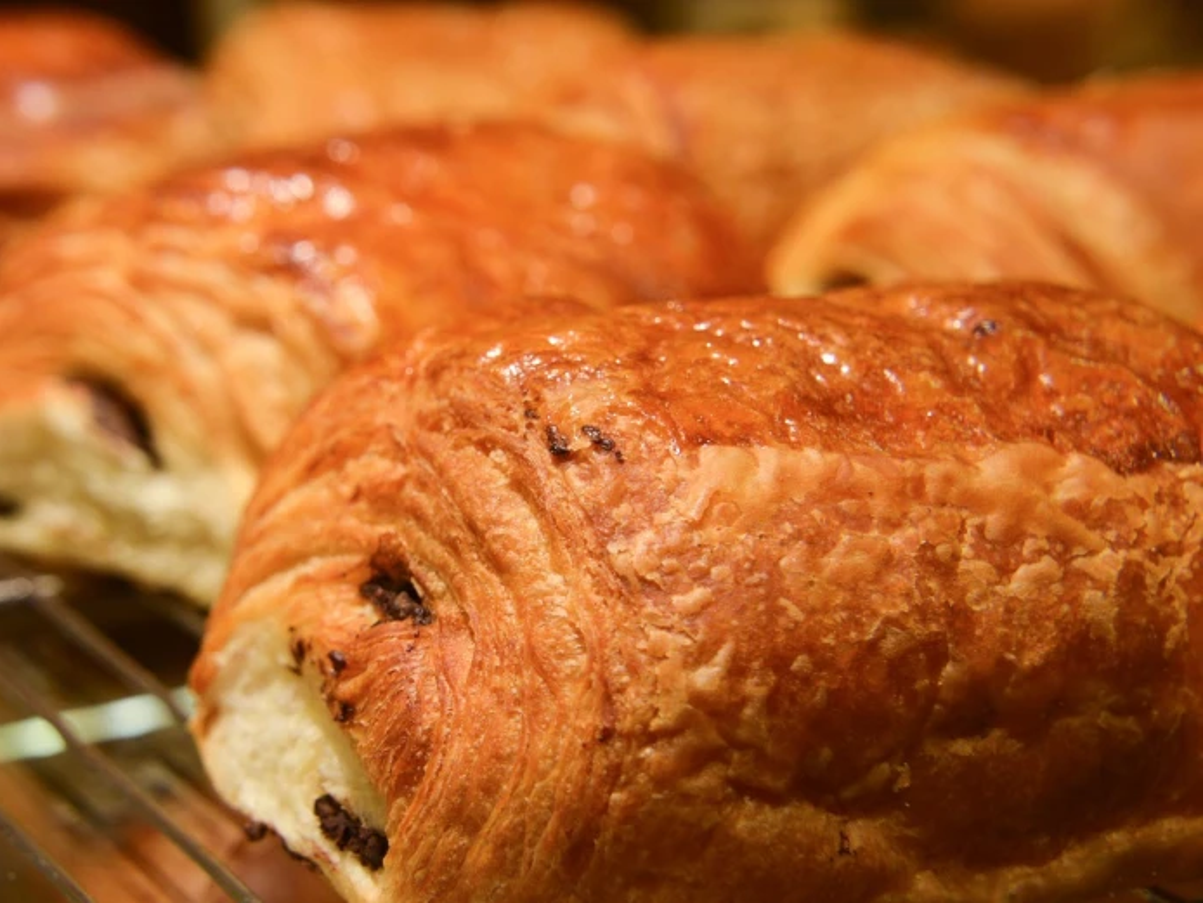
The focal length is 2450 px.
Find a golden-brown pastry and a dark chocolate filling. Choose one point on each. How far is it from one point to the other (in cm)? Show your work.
Golden-brown pastry: at (264, 319), depth ≈ 30.4 cm
Dark chocolate filling: at (120, 416), depth ≈ 31.5 cm
Gap in the image plane ≈ 2.3 cm
Depth gap = 31.5 - 30.4 = 1.1 cm
Straight-line distance = √(gap in the image plane² + depth gap²) = √(2.3² + 1.1²) = 2.5 cm
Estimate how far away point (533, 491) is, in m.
0.241
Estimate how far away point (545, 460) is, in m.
0.241
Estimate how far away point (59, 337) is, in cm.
31.4
